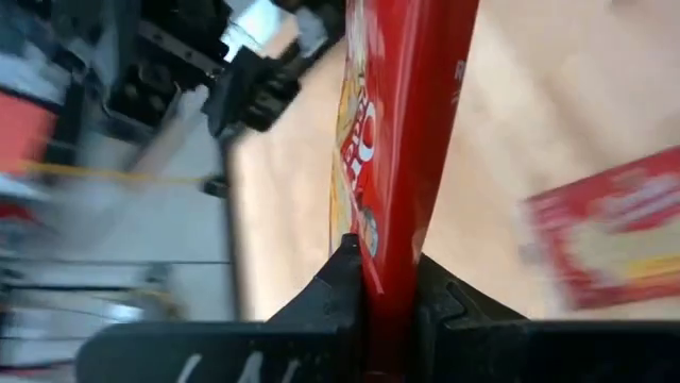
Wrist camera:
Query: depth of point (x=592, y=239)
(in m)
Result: Approximately 0.296 m.
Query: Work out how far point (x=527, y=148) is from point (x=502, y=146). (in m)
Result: 0.026 m
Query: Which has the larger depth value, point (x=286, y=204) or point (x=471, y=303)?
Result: Point (x=286, y=204).
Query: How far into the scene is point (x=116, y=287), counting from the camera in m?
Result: It's roughly 3.134 m from the lens.
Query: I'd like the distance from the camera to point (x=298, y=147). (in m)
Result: It's roughly 0.608 m from the lens.
